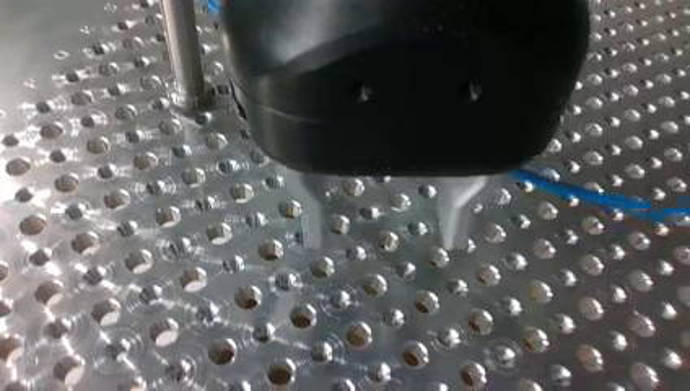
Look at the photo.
The upright post @ (183, 52) sits 19.4 cm from the camera.
The real-world distance between the perforated table @ (202, 325) and the upright post @ (183, 52) is approximately 10.5 cm.
In this image, the depth of the perforated table @ (202, 325) is roughly 16.4 cm.
The straight-line distance between the point at (526, 175) and the point at (176, 31) is 15.6 cm.
